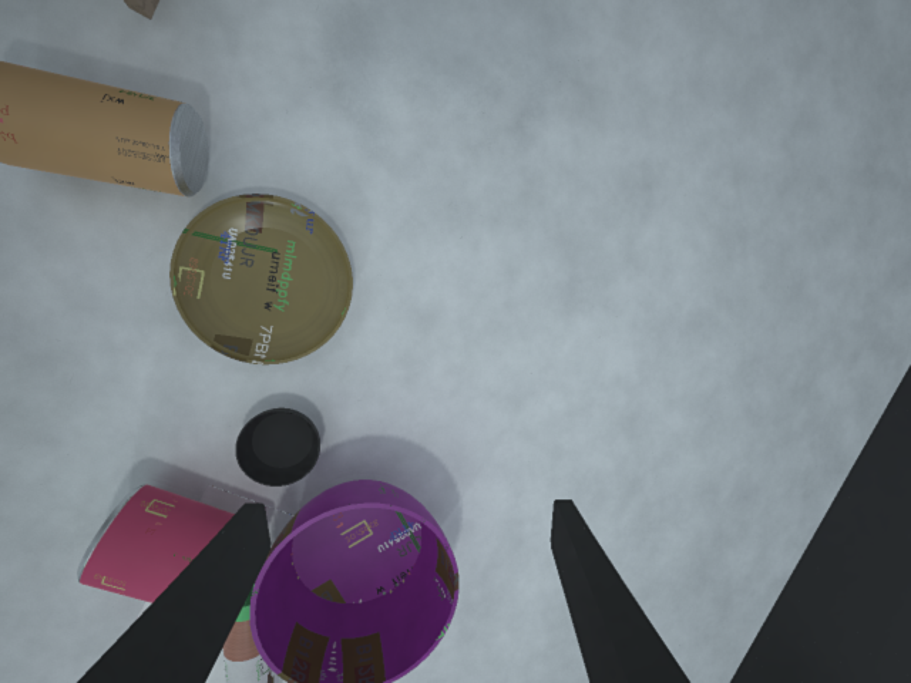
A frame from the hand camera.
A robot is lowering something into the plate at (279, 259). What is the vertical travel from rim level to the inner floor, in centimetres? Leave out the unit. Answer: 1.3
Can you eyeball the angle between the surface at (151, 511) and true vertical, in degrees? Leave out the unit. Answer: 25
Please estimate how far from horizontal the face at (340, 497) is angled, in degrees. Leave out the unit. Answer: 84
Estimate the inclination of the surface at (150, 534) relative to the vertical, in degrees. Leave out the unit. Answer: 49
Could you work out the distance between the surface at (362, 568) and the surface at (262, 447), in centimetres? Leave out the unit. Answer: 15.5
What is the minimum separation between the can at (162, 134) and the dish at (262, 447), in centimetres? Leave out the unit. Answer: 18.1
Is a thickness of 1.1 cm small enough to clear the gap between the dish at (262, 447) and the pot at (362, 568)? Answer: Yes
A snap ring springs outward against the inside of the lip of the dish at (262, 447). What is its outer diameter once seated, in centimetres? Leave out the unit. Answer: 6.6
